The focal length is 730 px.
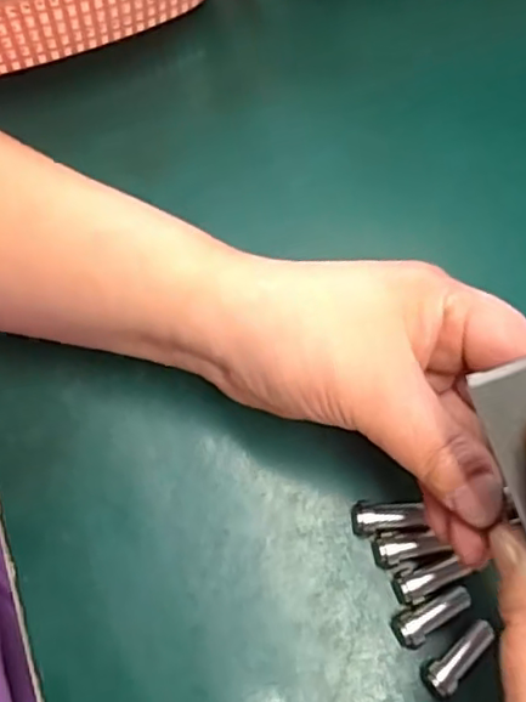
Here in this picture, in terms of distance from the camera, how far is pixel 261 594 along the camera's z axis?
0.865 ft

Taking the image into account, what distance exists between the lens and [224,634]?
259 millimetres

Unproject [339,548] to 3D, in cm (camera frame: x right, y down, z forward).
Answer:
(2.7, 6.8, 27.0)

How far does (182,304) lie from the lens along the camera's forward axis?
0.235m

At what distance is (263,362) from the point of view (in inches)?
9.04

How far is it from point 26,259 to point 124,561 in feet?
0.360

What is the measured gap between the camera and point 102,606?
0.857 ft

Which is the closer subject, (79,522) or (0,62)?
(79,522)

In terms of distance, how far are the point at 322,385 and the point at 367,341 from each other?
19mm

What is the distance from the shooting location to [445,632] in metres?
0.258

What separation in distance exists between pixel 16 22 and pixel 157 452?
18.8cm

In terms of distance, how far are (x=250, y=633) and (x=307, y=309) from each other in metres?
0.112

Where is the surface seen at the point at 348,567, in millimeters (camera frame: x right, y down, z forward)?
(30, 74, 268)

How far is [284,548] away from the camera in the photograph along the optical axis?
0.883 feet

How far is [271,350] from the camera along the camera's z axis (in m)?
0.227

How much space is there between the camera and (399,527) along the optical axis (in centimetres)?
26.4

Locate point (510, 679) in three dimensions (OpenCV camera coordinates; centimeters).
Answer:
(6.0, 7.8, 18.9)

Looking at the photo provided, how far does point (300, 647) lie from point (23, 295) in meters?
0.152

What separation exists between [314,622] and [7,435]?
130mm
